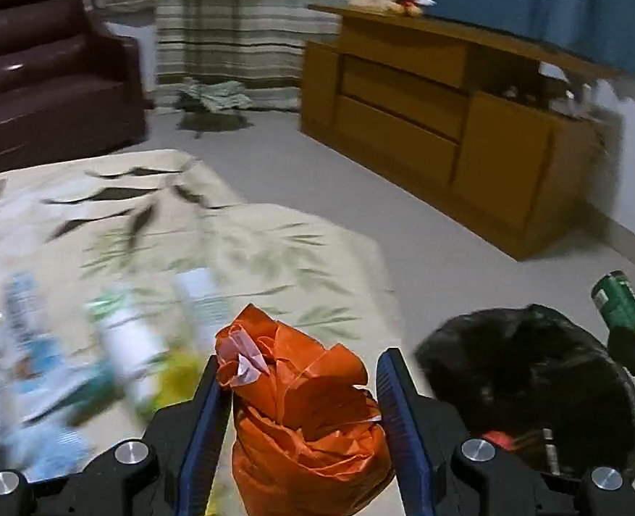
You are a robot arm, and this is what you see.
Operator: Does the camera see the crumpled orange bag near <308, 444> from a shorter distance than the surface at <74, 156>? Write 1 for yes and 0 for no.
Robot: 1
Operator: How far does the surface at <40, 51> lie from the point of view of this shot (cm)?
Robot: The camera is 184.1 cm from the surface at <40, 51>.
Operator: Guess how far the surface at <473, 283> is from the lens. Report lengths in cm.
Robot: Roughly 131.8 cm.
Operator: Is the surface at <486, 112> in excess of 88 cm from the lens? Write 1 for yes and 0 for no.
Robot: 1
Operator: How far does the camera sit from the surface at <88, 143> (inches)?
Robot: The surface at <88, 143> sits about 72.1 in away.
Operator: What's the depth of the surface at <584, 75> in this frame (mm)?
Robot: The surface at <584, 75> sits about 1336 mm away.
